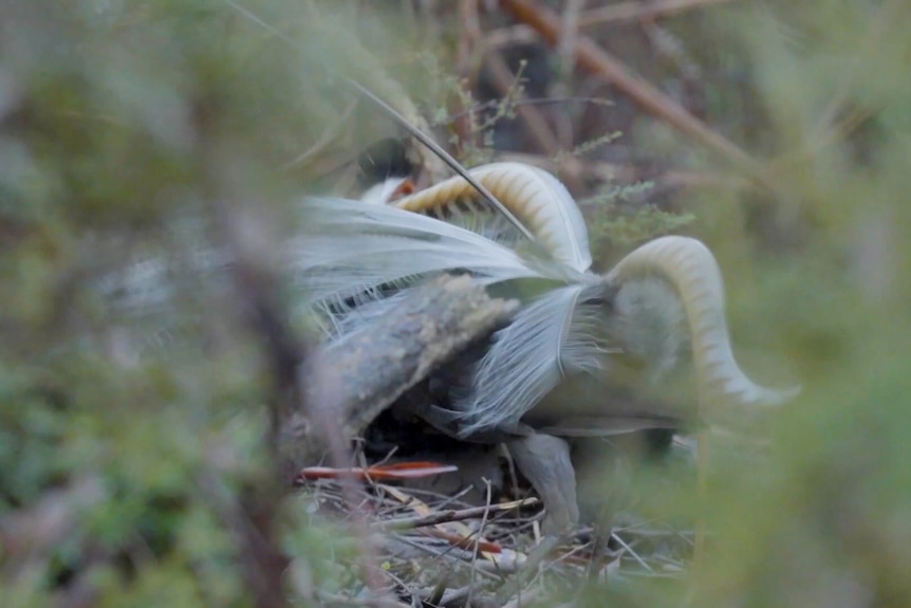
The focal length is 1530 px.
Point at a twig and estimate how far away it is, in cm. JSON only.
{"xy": [450, 515], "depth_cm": 142.4}
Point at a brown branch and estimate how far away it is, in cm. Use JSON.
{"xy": [393, 357], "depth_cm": 140.6}
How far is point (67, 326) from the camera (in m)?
0.968
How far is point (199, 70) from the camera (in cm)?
85.3
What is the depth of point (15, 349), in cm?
97.5
